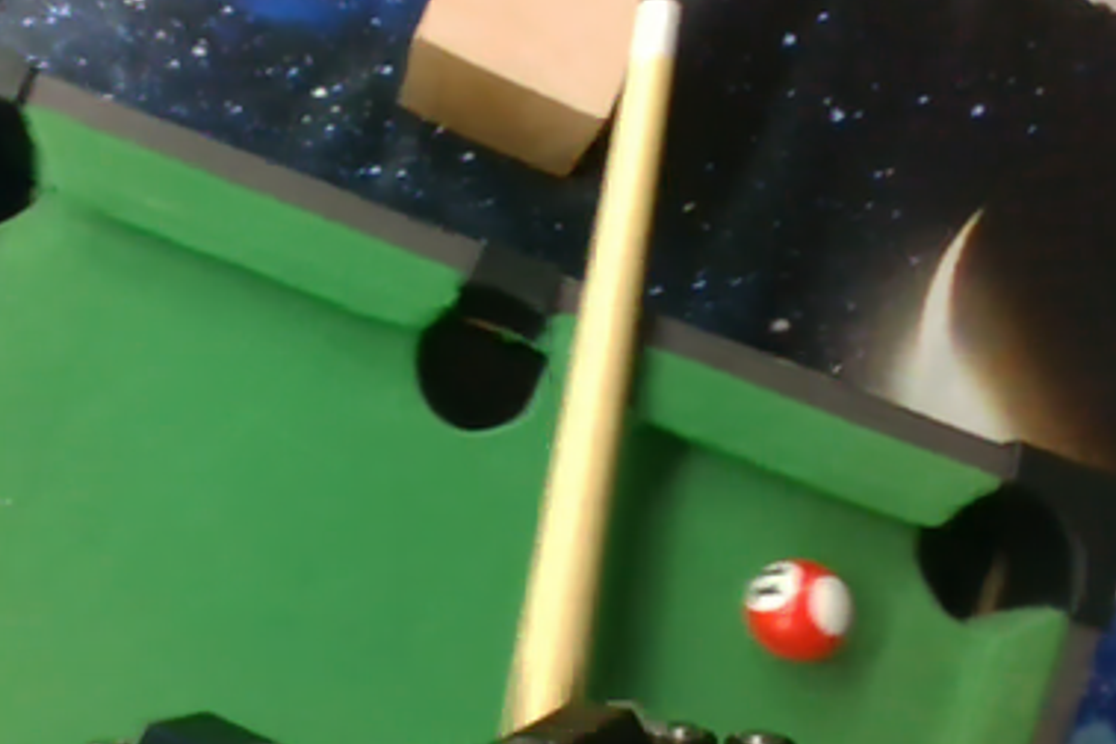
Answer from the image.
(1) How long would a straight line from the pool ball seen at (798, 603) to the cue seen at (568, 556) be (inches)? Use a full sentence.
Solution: Taking depth into account, the pool ball seen at (798, 603) and the cue seen at (568, 556) are 2.4 inches apart.
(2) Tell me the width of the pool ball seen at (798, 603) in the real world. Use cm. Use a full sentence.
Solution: The breadth of the pool ball seen at (798, 603) is about 2.5 centimetres.
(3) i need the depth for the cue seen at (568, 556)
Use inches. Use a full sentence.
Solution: The cue seen at (568, 556) has a depth from the camera of 12.6 inches.
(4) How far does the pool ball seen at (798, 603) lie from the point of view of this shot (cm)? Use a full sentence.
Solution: Relative to the camera, the pool ball seen at (798, 603) sits at a depth of 33.0 centimetres.
